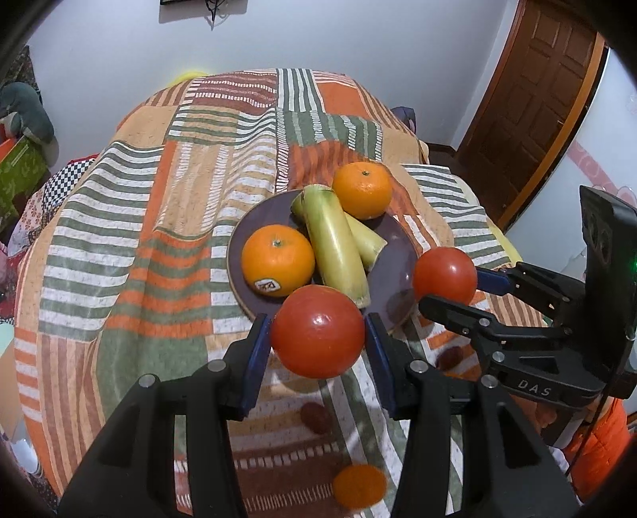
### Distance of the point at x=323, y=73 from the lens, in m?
Approx. 0.563 m

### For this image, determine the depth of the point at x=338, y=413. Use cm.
Approx. 15.8 cm

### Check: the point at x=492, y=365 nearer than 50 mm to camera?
No

